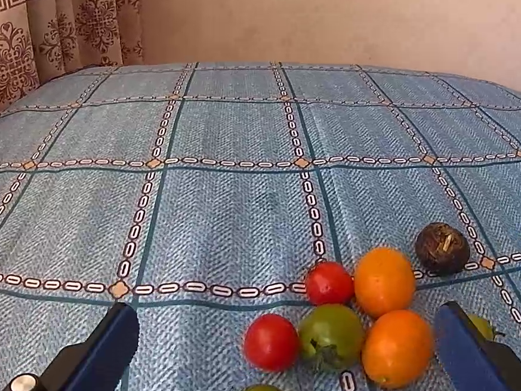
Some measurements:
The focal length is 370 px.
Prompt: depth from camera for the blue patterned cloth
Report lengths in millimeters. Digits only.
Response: 274

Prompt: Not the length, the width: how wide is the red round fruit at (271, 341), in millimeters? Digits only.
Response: 27

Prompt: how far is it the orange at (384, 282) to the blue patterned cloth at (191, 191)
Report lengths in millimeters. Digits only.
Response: 157

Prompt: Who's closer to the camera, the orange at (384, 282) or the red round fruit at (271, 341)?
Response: red round fruit

